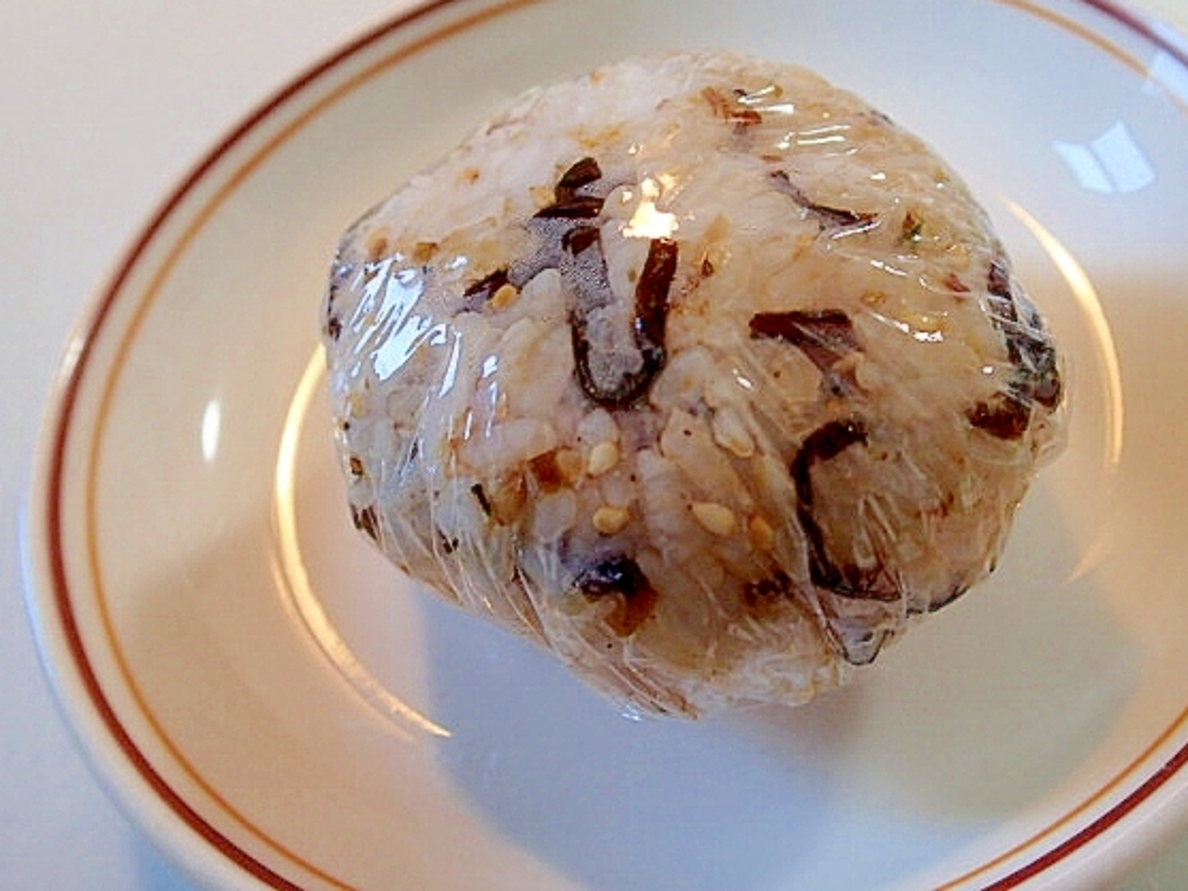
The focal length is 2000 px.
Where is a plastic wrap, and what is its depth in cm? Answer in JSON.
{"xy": [687, 380], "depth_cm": 20.7}
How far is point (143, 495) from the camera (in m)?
0.249
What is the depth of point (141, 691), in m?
0.227
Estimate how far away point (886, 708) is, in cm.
22.7
